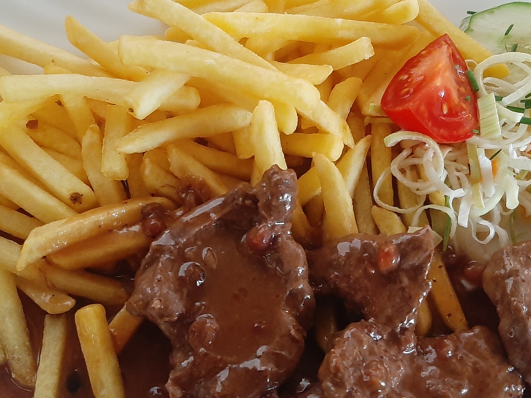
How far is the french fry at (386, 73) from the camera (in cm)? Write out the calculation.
Edge pixels: (420, 27), (363, 114)
Physical size ≈ 3.6 cm
Size in the image = sqrt((420 - 363)^2 + (114 - 27)^2) = 104 px
Focal length ≈ 640 px
Depth = focal length * physical size / size in the image = 640 * 3.6 / 104 = 22.2 cm
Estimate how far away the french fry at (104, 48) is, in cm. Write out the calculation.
Edge pixels: (64, 22), (143, 78)
Physical size ≈ 3.5 cm
Size in the image = sqrt((143 - 64)^2 + (78 - 22)^2) = 97 px
Depth = focal length * physical size / size in the image = 640 * 3.5 / 97 = 23.1 cm
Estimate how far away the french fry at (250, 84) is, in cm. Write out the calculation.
Edge pixels: (120, 37), (340, 118)
Physical size ≈ 7.7 cm
Size in the image = sqrt((340 - 120)^2 + (118 - 37)^2) = 234 px
Depth = focal length * physical size / size in the image = 640 * 7.7 / 234 = 21.1 cm
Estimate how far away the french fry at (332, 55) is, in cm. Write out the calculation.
Edge pixels: (290, 63), (369, 38)
Physical size ≈ 2.8 cm
Size in the image = sqrt((369 - 290)^2 + (63 - 38)^2) = 83 px
Depth = focal length * physical size / size in the image = 640 * 2.8 / 83 = 21.6 cm
